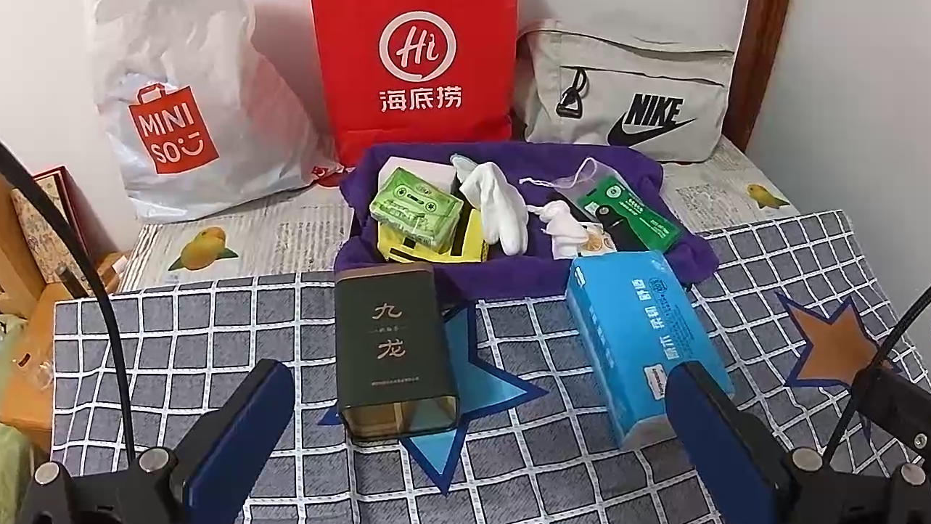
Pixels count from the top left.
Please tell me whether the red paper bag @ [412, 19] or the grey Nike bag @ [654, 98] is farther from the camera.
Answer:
the grey Nike bag
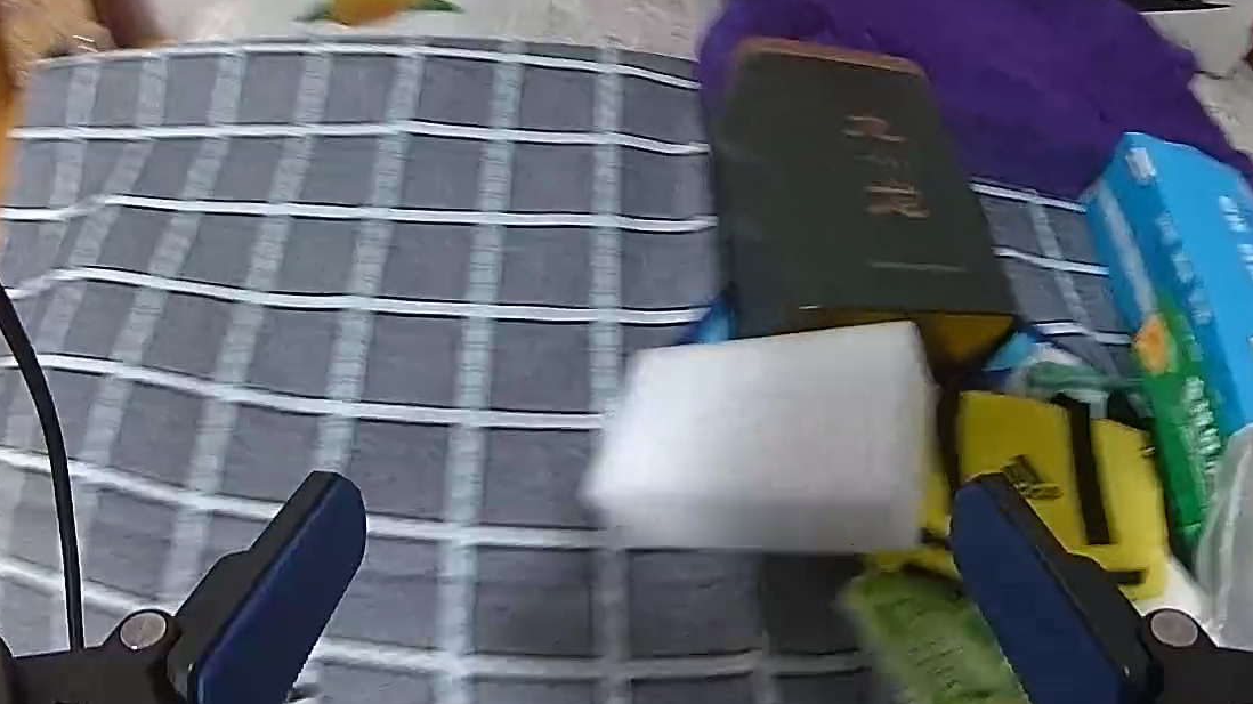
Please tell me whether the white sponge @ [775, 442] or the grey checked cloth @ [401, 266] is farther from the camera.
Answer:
the grey checked cloth
